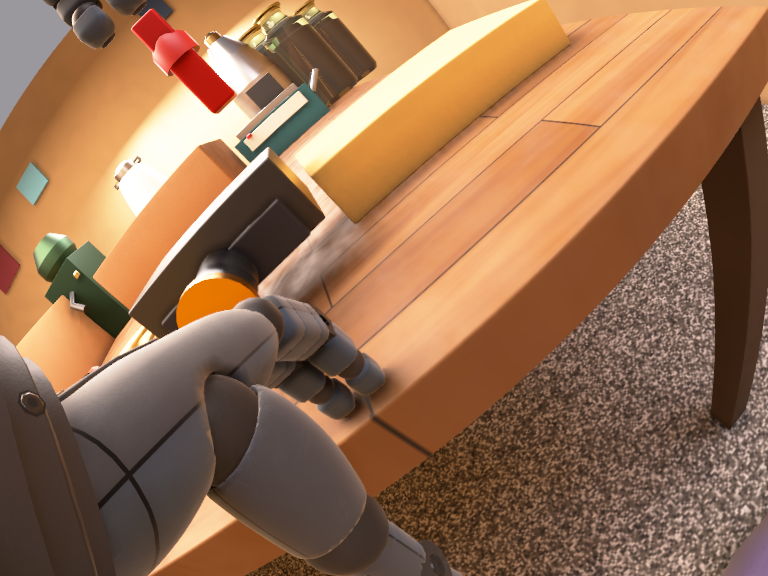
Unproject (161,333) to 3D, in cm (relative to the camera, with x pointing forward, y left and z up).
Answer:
(26.4, 17.2, -3.5)

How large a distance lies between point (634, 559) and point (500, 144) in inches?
30.30

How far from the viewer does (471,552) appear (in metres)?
0.729

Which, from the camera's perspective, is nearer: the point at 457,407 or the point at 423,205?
the point at 457,407

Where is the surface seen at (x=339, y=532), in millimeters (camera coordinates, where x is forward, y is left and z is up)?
(69, 9, -51)

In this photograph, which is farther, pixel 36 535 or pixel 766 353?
pixel 766 353

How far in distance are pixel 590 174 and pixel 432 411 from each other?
14.5 centimetres

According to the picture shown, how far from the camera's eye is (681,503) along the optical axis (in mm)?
508

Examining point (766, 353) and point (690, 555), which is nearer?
point (690, 555)

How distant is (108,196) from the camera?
2.203 m

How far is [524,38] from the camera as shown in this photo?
0.304 metres

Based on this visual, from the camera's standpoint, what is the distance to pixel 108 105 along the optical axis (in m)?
1.956

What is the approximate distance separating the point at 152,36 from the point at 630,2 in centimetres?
180.0

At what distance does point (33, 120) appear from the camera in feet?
5.811

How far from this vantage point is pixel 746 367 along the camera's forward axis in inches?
15.74

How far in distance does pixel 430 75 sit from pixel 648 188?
0.214 metres

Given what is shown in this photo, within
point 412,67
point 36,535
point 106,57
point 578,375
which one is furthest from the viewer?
point 106,57

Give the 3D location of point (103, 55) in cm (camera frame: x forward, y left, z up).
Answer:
(179.5, 188.9, 156.6)

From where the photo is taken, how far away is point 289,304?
130 mm

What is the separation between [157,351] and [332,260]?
25.7 cm

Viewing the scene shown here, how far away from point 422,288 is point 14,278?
140.67 inches

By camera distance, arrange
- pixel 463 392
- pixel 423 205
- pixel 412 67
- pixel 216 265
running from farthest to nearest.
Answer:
1. pixel 412 67
2. pixel 423 205
3. pixel 216 265
4. pixel 463 392

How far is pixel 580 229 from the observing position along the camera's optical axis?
15.9 centimetres
